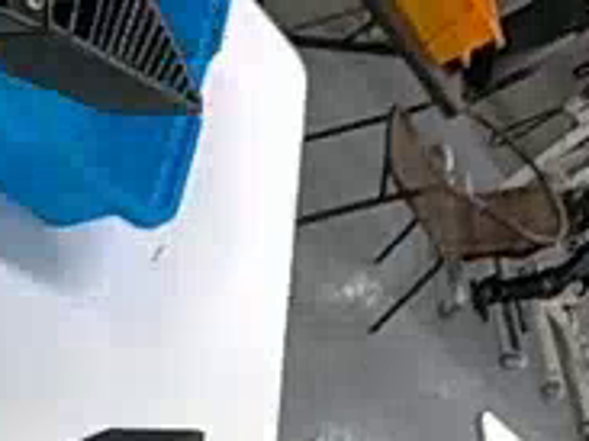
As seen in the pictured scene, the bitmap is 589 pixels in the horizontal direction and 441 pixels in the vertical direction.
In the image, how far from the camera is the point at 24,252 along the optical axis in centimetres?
44.4

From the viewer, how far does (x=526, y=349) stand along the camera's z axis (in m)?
3.737

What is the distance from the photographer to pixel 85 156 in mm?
506

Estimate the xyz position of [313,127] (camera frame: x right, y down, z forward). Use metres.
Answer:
(0.084, -0.349, 2.704)

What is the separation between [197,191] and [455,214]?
1637mm

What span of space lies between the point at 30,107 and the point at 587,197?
2.882 meters

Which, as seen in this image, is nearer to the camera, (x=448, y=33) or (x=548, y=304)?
(x=448, y=33)

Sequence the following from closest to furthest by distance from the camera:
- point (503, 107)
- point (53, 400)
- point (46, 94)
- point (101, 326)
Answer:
point (53, 400)
point (101, 326)
point (46, 94)
point (503, 107)

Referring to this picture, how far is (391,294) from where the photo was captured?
268.2cm

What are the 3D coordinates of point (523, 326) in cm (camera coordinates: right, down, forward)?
(129.8, 60.5, 380.9)

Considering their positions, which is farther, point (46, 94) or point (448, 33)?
point (448, 33)

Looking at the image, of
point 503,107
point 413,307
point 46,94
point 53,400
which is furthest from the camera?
point 503,107

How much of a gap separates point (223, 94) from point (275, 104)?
92 mm

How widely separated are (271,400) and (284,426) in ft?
4.454

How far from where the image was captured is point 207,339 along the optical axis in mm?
534

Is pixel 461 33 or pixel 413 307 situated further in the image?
pixel 413 307

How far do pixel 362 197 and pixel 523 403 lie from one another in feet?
4.764

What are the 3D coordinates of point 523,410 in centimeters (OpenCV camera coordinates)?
(114.2, 95.8, 332.8)

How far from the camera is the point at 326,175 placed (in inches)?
103.94

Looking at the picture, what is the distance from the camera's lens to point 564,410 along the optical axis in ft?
12.720

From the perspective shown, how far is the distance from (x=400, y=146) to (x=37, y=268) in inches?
66.66

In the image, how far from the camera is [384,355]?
2.440 m

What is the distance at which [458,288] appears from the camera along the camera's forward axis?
10.259 feet
